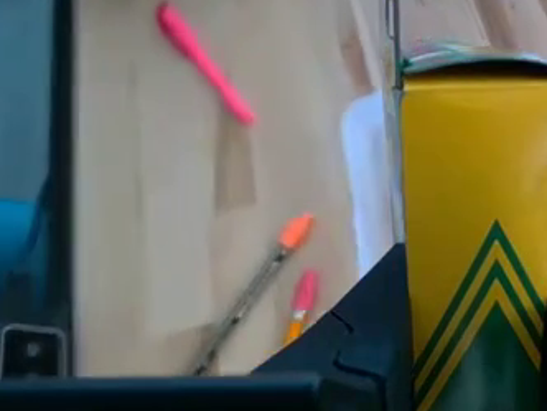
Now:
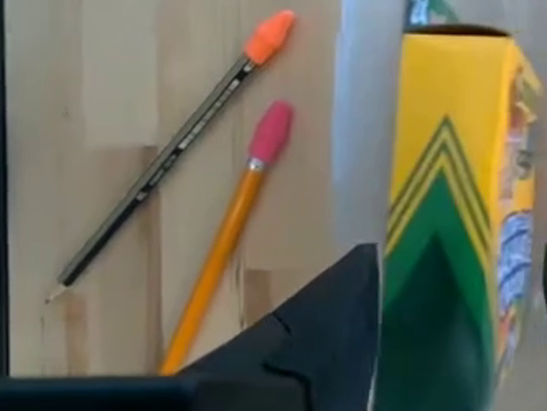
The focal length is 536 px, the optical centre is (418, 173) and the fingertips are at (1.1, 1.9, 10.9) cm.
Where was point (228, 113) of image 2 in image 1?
[269, 287]
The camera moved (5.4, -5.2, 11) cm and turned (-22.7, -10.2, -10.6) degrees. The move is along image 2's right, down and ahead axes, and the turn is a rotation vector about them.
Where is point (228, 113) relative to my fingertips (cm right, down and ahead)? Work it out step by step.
Same point in image 1: (269, 287)
Lens distortion: small
With the camera's turn undone = (269, 287) rotated by (22.7, 10.2, 10.6) degrees = (370, 52)
Disparity in x = 370 - 228 = 142 px
Pixels from centre = 370 - 418 = -48 px
Depth = (focal length * move right - pixels from centre * move ahead) / disparity = (536 * 5.4 - (-48) * 11) / 142 = (2894.4 - (-528)) / 142 = 3422.4 / 142 = 24.1 cm
Right of the camera = (x - centre x) * depth / focal length = (228 - 418) * 24.1 / 536 = -8.5 cm
Down from the camera = (y - centre y) * depth / focal length = (113 - 173) * 24.1 / 536 = -2.7 cm
From the fingertips = (right, down, depth) - fingertips = (-8.5, -2.7, 24.1) - (1.1, 1.9, 10.9) = (-9.6, -4.6, 13.2) cm
Between the fingers? no
